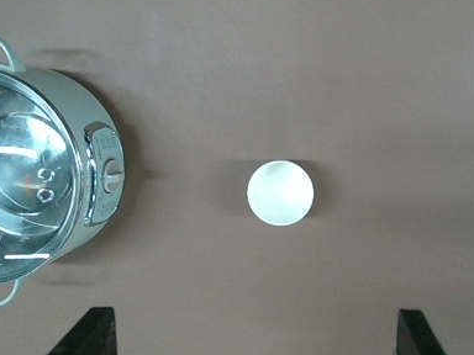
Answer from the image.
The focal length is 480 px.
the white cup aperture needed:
3in
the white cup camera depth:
22in
